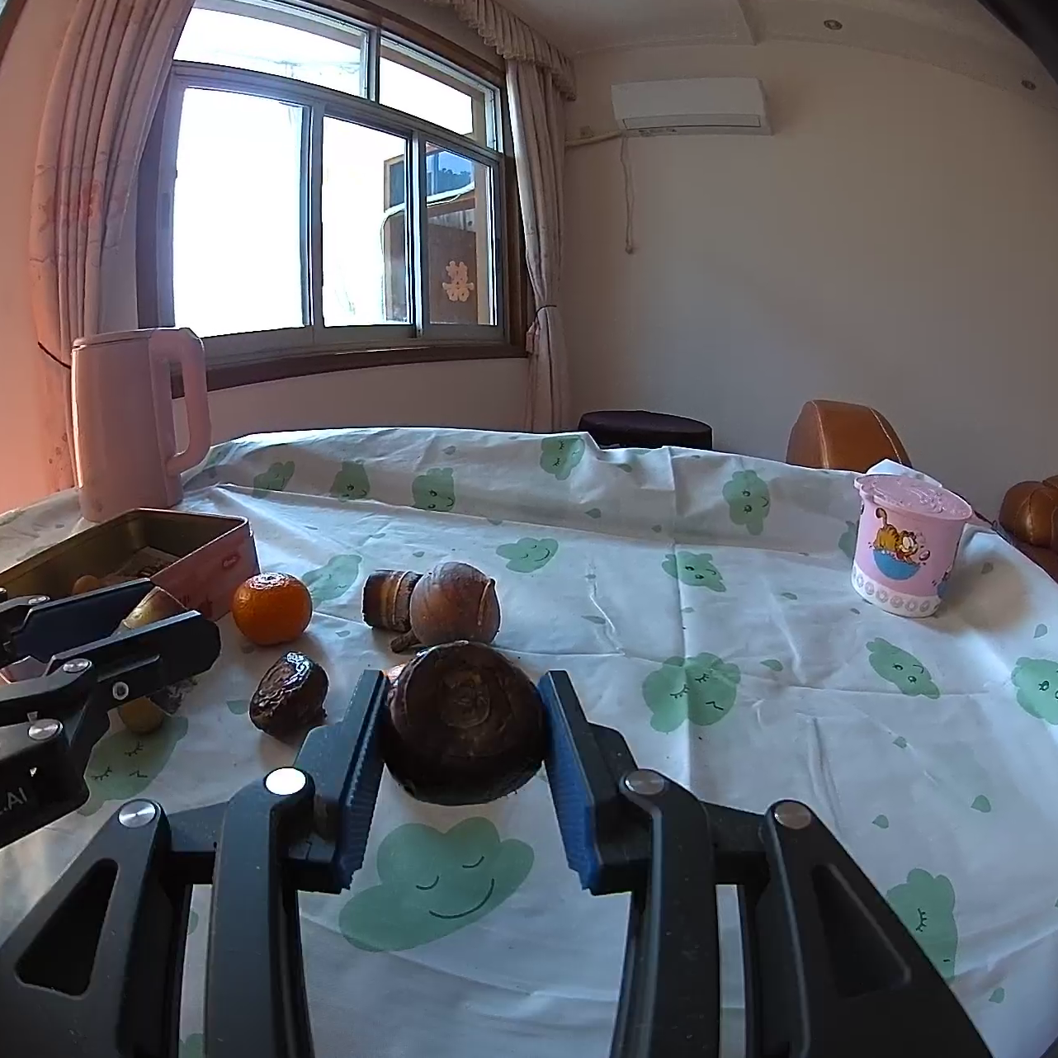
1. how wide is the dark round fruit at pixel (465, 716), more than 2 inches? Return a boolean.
False
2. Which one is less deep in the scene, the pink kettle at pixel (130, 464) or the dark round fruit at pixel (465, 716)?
The dark round fruit.
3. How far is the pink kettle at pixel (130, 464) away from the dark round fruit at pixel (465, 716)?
Around 21.3 inches.
